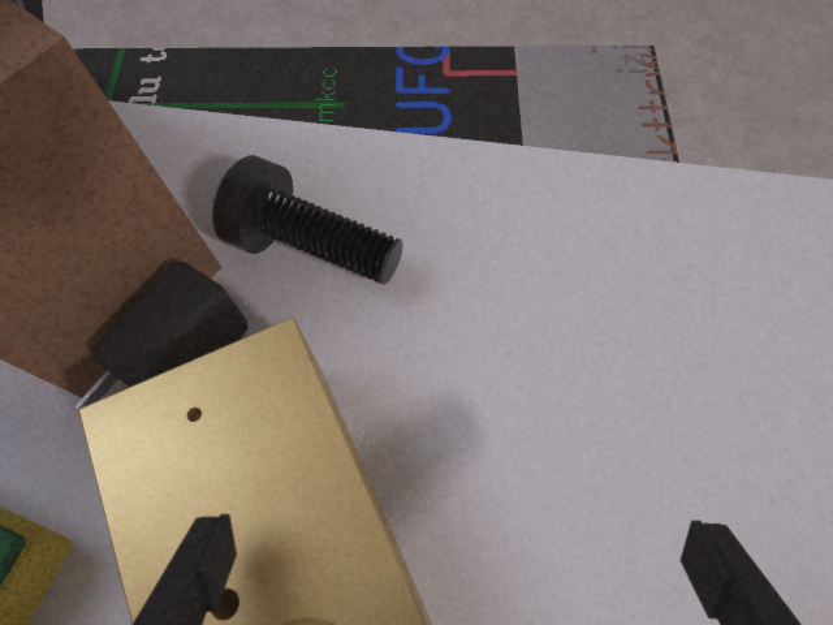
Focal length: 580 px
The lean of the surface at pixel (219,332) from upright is 0°.
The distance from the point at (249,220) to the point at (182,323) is 5 cm.
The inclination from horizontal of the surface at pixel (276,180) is 90°.
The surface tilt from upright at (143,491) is 90°.
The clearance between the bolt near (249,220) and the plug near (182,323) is 2 cm.
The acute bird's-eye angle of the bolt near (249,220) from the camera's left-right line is 25°.
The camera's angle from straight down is 23°.
